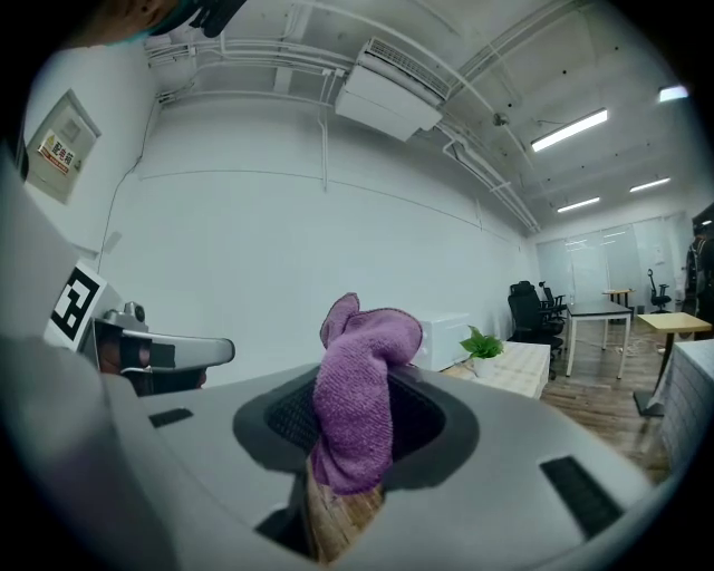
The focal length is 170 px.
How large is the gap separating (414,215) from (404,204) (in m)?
0.164

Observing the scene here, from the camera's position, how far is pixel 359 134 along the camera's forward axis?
1529 millimetres

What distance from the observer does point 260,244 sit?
1.058 meters

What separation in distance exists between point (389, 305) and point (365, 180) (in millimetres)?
1207

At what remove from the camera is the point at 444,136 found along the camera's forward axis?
1684 millimetres

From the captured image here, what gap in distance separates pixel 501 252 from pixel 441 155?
2.148 meters

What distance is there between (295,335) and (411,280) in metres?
1.141

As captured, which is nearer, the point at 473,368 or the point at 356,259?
the point at 473,368

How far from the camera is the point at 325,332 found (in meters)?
0.126

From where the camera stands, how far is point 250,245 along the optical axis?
102.9cm

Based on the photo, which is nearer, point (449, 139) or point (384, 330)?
point (384, 330)

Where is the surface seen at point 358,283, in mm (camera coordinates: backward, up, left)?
(-1350, -3, -17)

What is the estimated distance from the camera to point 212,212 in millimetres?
919

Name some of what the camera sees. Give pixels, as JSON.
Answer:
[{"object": "purple cloth", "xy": [355, 413]}]

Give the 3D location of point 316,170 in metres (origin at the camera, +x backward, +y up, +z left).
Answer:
(-1.266, 0.974, 0.345)

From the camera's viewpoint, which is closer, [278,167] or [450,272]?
[278,167]

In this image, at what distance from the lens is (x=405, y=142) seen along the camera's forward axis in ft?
6.031

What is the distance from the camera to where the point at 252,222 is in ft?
3.415
